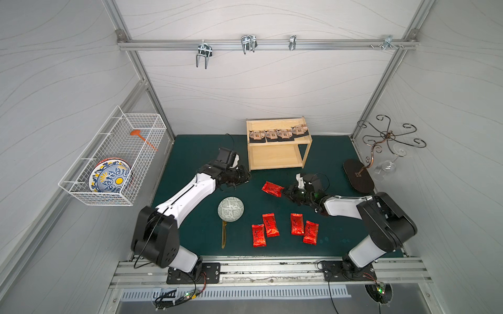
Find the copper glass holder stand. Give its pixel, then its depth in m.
(359, 174), 1.025 m
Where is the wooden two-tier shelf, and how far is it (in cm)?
(291, 154), 112.4 cm
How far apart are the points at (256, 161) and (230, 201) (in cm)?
28.9
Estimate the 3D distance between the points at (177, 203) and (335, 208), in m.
0.492
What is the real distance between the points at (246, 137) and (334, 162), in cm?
51.7
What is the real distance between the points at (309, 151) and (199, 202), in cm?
61.4
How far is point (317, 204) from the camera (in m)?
0.719
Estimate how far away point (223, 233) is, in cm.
85.6
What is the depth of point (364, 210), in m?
0.496
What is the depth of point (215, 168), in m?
0.645
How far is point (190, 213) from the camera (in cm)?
52.1
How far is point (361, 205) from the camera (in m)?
0.507
